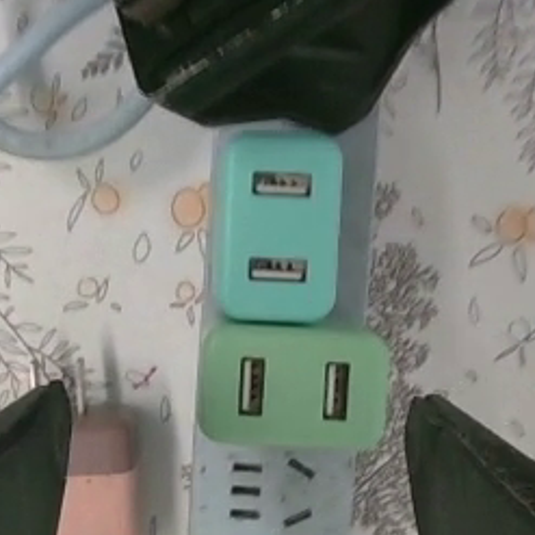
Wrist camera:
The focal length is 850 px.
Would it be a mistake to describe the pale blue power strip as being to the left of the pink plug at [98, 516] in this photo? Format: JSON
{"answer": "yes"}
If rows were numbered upward starting from the bottom edge, which of the green plug at [293, 390] or the pink plug at [98, 516] would be in a lower-numbered row? Format: JSON
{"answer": "the pink plug"}
Trading the positions of the green plug at [293, 390] and the pink plug at [98, 516], which of them, the pink plug at [98, 516] or the green plug at [293, 390], moves to the left? Format: JSON
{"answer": "the green plug"}
After turning the picture upside down, would the pale blue power strip end up nearer the top edge than the green plug at [293, 390]? Format: JSON
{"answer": "yes"}
